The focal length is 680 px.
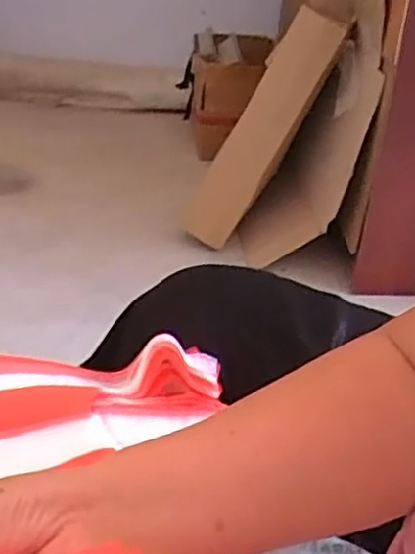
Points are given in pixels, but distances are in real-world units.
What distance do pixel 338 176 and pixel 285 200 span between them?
6.88 inches

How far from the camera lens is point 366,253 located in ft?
4.992

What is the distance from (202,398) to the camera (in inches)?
20.05

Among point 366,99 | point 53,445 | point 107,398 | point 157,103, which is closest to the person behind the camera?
point 53,445

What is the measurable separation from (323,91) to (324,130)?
0.083 meters

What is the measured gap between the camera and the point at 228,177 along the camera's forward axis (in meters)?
1.651

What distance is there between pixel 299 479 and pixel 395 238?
4.042ft

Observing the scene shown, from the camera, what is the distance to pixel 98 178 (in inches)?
84.13

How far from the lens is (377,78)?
1.386 meters

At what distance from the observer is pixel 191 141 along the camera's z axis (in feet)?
7.193

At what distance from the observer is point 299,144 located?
155.8cm

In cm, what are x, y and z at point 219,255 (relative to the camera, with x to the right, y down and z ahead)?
(3.1, -5.1, 166.9)

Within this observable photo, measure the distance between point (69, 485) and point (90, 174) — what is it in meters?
1.916

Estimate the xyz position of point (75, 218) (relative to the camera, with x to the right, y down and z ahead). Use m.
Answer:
(-0.363, -0.160, 1.902)

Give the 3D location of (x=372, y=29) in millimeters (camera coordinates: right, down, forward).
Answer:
(337, -503, 1390)

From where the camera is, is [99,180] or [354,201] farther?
[99,180]

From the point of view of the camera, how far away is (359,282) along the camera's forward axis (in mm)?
1547

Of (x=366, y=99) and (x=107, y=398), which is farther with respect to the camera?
(x=366, y=99)

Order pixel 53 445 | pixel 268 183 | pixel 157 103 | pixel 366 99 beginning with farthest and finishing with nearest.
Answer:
pixel 157 103, pixel 268 183, pixel 366 99, pixel 53 445

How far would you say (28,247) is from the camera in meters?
1.757

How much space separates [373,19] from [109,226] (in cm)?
85.0

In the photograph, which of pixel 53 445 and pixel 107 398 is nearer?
pixel 53 445

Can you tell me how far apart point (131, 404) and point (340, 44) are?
3.733 ft
